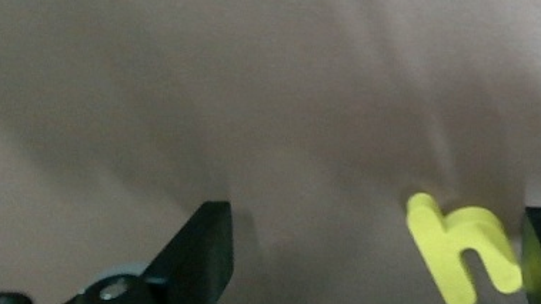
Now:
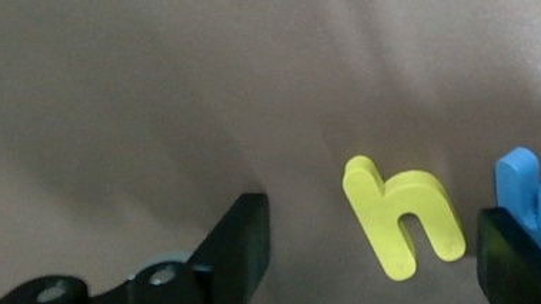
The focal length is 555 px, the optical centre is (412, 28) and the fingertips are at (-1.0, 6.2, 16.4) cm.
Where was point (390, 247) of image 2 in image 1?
[451, 279]
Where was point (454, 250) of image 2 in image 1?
[511, 283]
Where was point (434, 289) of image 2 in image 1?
out of view
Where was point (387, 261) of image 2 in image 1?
[448, 293]
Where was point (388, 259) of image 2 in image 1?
[449, 291]
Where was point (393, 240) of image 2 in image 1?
[454, 273]
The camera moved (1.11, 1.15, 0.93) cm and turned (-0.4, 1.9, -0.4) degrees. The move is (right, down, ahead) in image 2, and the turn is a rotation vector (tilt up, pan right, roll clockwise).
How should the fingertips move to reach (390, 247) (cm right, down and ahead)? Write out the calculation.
Match in image 1: (451, 279)
Lens distortion: small
Without the rotation = (451, 279) rotated by (0.4, -1.9, 0.4) degrees = (431, 274)
Shift in x = 431 - 390 = 41 px
Pixels from centre = 431 - 412 = 19 px
Depth = (focal length × move right - pixels from centre × move ahead) / shift = (555 × 1.11 - 19 × 0.93) / 41 = (616.05 - 17.67) / 41 = 598.38 / 41 = 14.6 cm
Right of the camera = (x - centre x) × depth / focal length = (390 - 412) × 14.6 / 555 = -0.6 cm
Down from the camera = (y - centre y) × depth / focal length = (247 - 28) × 14.6 / 555 = 5.8 cm
From the fingertips = (right, down, depth) - fingertips = (-0.6, 5.8, 14.6) - (-1.0, 6.2, 16.4) = (0.4, -0.4, -1.8) cm
Is that point where the fingertips would close? yes
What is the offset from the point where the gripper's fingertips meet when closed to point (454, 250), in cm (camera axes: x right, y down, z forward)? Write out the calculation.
Match in image 1: (511, 283)
Lens distortion: small
Without the rotation = (511, 283) rotated by (0.4, -1.9, 0.4) degrees = (490, 278)
Shift in x = 490 - 454 = 36 px
Pixels from centre = 490 - 412 = 78 px
Depth = (focal length × move right - pixels from centre × move ahead) / shift = (555 × 1.11 - 78 × 0.93) / 36 = (616.05 - 72.54) / 36 = 543.51 / 36 = 15.1 cm
Right of the camera = (x - centre x) × depth / focal length = (454 - 412) × 15.1 / 555 = 1.1 cm
Down from the camera = (y - centre y) × depth / focal length = (250 - 28) × 15.1 / 555 = 6.0 cm
From the fingertips = (right, down, depth) - fingertips = (1.1, 6.0, 15.1) - (-1.0, 6.2, 16.4) = (2.1, -0.2, -1.3) cm
Is that point where the fingertips would close? maybe
